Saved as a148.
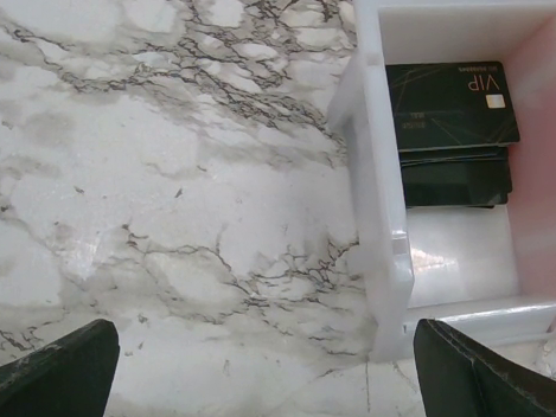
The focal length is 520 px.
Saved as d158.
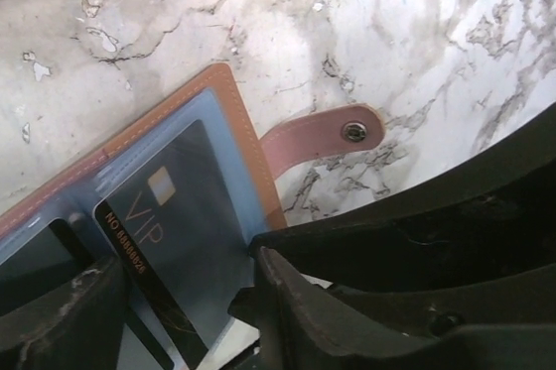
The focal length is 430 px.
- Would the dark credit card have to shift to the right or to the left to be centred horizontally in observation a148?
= left
